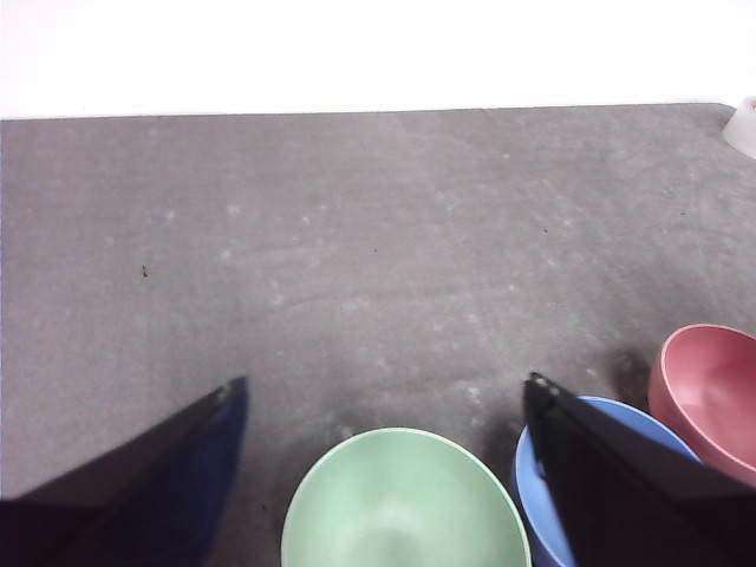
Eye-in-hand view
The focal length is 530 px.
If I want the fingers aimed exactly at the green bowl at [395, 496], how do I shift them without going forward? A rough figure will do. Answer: 1 centimeter right; 21 centimeters down.
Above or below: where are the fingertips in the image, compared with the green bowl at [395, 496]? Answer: In the image, the fingertips are above the green bowl at [395, 496].
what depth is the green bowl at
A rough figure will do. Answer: 39 centimeters.
